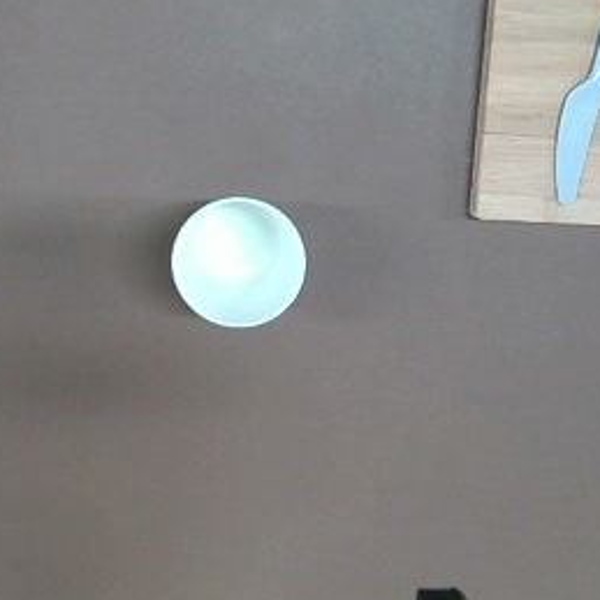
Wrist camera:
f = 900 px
Question: Where along the depth axis is the cup at (239,251), counting from the camera?
Answer: 57.5 cm

Question: check: width of the cup at (239,251) < 10 cm? True or false?
Answer: true

